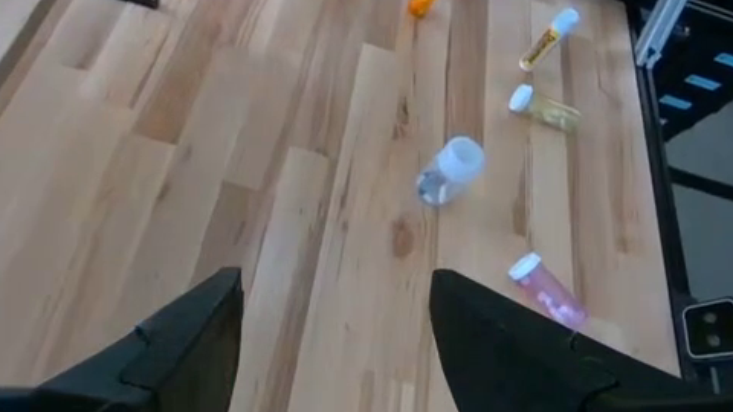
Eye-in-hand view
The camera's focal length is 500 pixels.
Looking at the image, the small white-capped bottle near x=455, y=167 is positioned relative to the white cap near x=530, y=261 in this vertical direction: up.
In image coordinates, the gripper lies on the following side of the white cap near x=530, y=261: left.
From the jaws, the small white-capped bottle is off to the right as seen in the photo.
